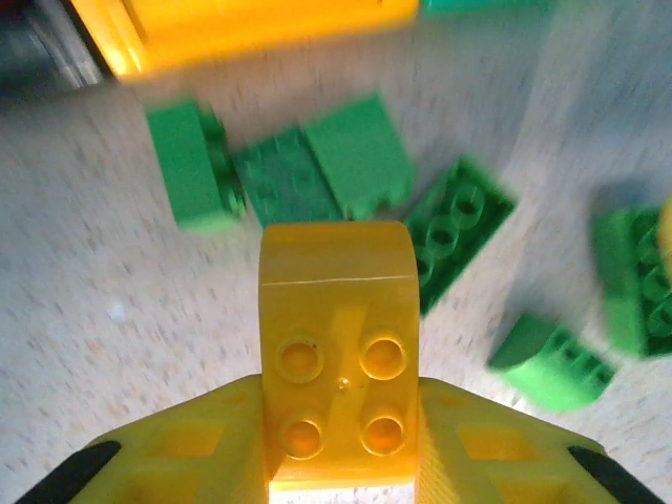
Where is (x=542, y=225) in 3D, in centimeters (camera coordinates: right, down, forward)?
(9.7, -1.2, 19.1)

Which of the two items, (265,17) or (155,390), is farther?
(155,390)

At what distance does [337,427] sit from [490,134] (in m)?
0.16

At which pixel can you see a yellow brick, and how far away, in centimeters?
[336, 315], 8.0 centimeters

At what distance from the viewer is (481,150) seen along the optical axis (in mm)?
189

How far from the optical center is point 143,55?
0.15 metres

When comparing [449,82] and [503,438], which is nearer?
[503,438]

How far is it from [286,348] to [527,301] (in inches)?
5.86

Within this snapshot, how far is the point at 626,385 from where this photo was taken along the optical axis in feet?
0.63

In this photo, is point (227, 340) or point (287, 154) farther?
point (227, 340)

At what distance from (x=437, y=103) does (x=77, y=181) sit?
0.17 meters

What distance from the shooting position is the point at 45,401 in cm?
18.0

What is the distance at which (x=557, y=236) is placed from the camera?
191 mm

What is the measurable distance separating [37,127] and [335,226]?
0.552ft

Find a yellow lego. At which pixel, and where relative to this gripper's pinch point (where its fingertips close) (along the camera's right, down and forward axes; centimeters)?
(338,336), offset (-0.1, -1.8, -1.3)

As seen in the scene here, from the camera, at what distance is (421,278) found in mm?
166

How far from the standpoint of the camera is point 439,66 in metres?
0.19

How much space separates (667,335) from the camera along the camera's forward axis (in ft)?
0.56

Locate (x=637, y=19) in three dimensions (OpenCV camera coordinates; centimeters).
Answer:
(14.4, -11.1, 19.3)
